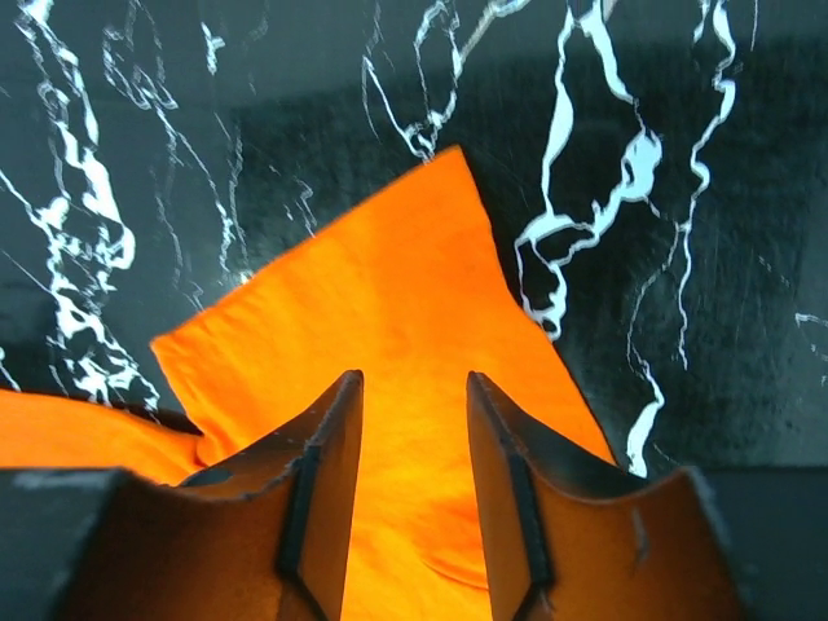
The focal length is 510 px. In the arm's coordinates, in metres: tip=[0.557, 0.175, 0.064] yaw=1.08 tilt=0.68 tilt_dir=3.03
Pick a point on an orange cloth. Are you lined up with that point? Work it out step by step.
Orange cloth: at (395, 294)
Going straight down, the gripper lands at: (450, 338)
Error right in the picture ≈ -0.021 m
Error up in the picture ≈ 0.016 m
Picture right, in the arm's axes = (cos(yaw), sin(yaw)) = (cos(1.08), sin(1.08)) = (0.471, 0.882)
Picture up, in the arm's axes = (-sin(yaw), cos(yaw)) = (-0.882, 0.471)
Move = error right × picture right + error up × picture up = -0.021 × (0.471, 0.882) + 0.016 × (-0.882, 0.471) = (-0.024, -0.011) m
New position = tip + move = (0.557, 0.175) + (-0.024, -0.011) = (0.533, 0.164) m
Length of the move = √((-0.024)² + (-0.011)²) = 0.026 m
Lined up (within 0.02 m)? 0.026 ≥ 0.02, so no
